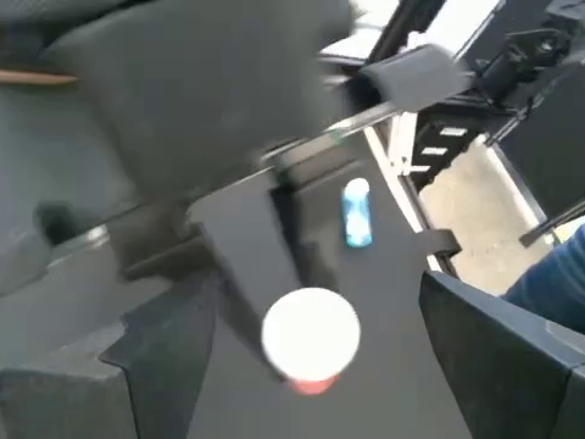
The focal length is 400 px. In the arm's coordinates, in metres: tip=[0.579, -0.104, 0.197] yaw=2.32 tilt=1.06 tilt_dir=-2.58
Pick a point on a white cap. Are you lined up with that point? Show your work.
White cap: at (311, 329)
Going straight down, the gripper lands at: (301, 314)
Offset right in the image ≈ 0.003 m
Offset up in the image ≈ -0.004 m
Image right, in the arm's axes = (cos(yaw), sin(yaw)) = (cos(2.32), sin(2.32)) = (-0.681, 0.732)
Image up, in the arm's axes = (-sin(yaw), cos(yaw)) = (-0.732, -0.681)
Move = offset right × image right + offset up × image up = 0.003 × (-0.681, 0.732) + (-0.004) × (-0.732, -0.681) = (0.001, 0.005) m
Target = tip + move = (0.579, -0.104) + (0.001, 0.005) = (0.580, -0.099) m
Length of the move = √(0.001² + 0.005²) = 0.005 m
Lined up (within 0.02 m)? 0.005 < 0.02, so yes
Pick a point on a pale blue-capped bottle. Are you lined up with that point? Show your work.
Pale blue-capped bottle: at (357, 227)
Going straight down, the gripper lands at: (301, 314)
Offset right in the image ≈ 0.119 m
Offset up in the image ≈ 0.179 m
Image right, in the arm's axes = (cos(yaw), sin(yaw)) = (cos(2.32), sin(2.32)) = (-0.681, 0.732)
Image up, in the arm's axes = (-sin(yaw), cos(yaw)) = (-0.732, -0.681)
Move = offset right × image right + offset up × image up = 0.119 × (-0.681, 0.732) + 0.179 × (-0.732, -0.681) = (-0.212, -0.035) m
Target = tip + move = (0.579, -0.104) + (-0.212, -0.035) = (0.367, -0.139) m
Length of the move = √((-0.212)² + (-0.035)²) = 0.215 m
Lined up (within 0.02 m)? 0.215 ≥ 0.02, so no
